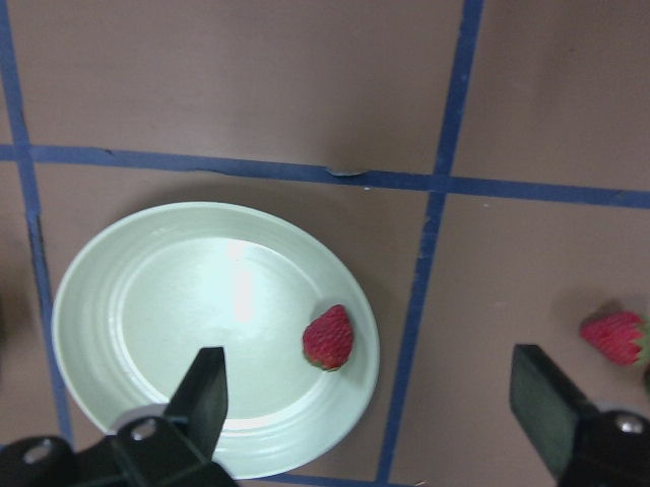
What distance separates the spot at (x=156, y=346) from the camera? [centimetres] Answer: Roughly 31.0 centimetres.
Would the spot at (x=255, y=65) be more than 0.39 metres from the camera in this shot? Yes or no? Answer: no
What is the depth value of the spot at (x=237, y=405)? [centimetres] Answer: About 32.5 centimetres.
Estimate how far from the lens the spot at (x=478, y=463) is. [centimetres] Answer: Somewhere near 34.9 centimetres.
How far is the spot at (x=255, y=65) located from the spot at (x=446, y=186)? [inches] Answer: It comes to 4.8 inches.
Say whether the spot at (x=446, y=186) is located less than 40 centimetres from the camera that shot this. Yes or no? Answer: yes
